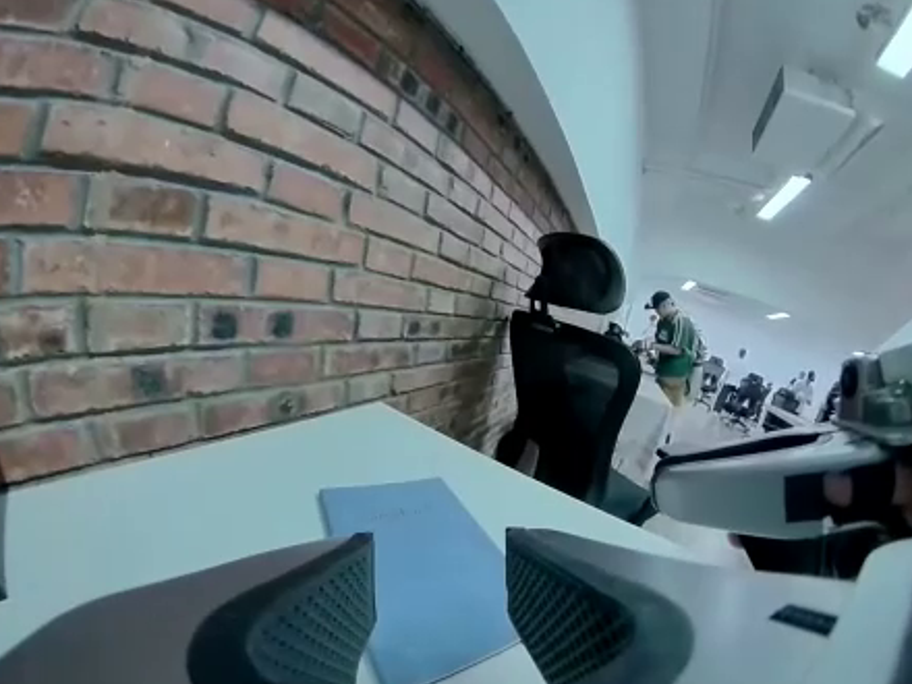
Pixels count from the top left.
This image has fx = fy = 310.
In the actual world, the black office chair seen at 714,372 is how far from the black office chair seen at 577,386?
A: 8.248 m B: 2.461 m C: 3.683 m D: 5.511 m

D

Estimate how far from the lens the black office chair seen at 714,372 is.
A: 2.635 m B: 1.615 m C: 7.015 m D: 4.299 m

D

